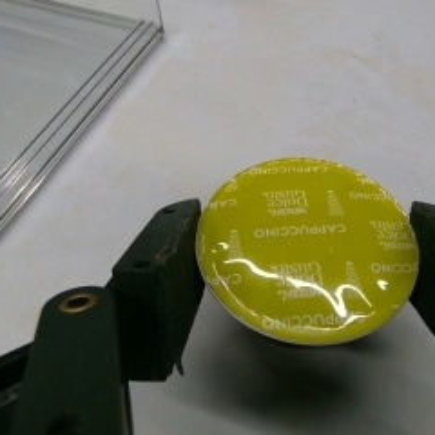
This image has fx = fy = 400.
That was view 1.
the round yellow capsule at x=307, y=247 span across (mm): 48
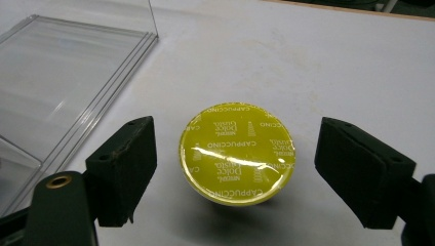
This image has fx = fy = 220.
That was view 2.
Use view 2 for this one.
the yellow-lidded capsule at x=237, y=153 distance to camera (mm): 100
